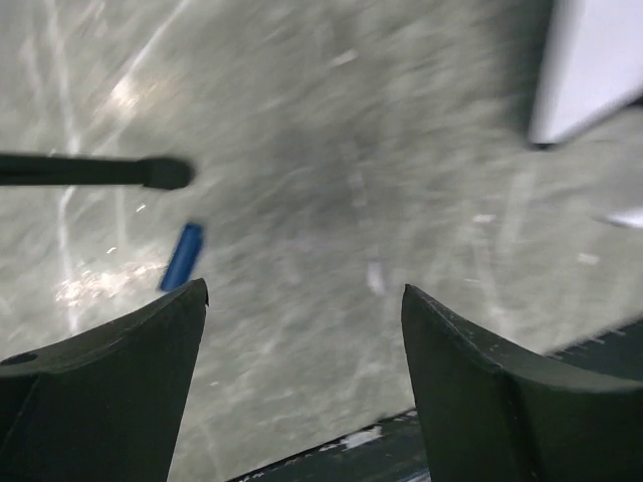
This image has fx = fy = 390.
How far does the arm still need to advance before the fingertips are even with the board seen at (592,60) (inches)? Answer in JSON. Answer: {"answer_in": 4.8}
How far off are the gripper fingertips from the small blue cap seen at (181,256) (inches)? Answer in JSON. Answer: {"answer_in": 4.2}
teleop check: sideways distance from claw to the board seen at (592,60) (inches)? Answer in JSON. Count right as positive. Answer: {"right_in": 5.7}
